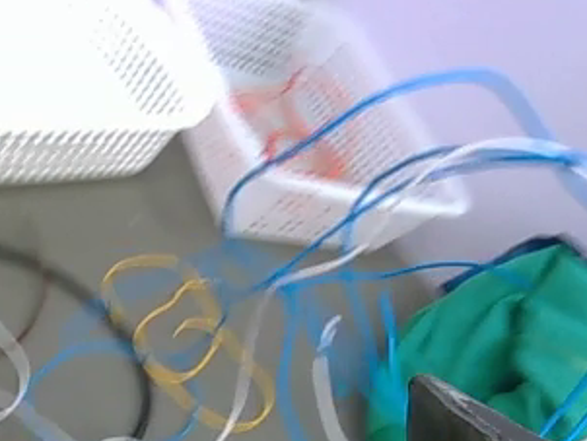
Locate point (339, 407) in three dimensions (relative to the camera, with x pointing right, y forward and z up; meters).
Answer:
(0.037, 0.631, -0.155)

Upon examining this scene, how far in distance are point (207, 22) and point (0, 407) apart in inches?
21.76

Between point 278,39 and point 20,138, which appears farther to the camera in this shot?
point 278,39

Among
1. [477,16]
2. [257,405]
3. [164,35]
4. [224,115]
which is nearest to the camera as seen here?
[257,405]

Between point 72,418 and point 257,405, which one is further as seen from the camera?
point 257,405

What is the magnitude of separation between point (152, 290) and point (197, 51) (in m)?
0.238

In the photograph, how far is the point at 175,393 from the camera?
54.4cm

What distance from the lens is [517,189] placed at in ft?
2.688

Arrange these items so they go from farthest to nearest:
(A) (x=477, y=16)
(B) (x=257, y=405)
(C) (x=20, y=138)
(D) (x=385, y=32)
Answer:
(D) (x=385, y=32)
(A) (x=477, y=16)
(B) (x=257, y=405)
(C) (x=20, y=138)

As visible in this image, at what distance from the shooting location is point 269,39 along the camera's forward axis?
0.937 metres

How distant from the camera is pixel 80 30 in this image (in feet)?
2.545

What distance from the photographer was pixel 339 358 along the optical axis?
673 mm

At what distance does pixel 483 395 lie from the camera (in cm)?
59.7

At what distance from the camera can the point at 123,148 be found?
63.2cm

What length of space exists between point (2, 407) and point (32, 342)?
0.059m

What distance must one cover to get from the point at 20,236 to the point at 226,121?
7.79 inches

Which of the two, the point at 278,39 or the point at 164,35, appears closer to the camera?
the point at 164,35

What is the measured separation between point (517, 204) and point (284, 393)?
1.147 feet

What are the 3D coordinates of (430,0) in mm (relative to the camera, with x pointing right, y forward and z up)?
(143, 877, 234)

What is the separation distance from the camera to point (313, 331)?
0.681m

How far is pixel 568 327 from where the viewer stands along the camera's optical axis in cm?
60.0

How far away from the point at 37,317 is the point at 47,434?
96 mm

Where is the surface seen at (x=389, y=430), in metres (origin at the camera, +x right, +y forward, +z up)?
(0.074, 0.594, -0.164)
